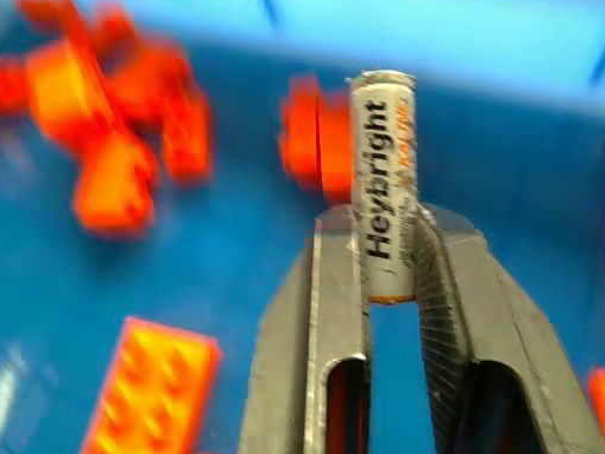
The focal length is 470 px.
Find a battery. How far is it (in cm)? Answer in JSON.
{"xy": [385, 190], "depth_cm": 9.7}
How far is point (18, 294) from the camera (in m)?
0.192
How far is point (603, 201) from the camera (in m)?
0.166
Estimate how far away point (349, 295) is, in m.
0.068
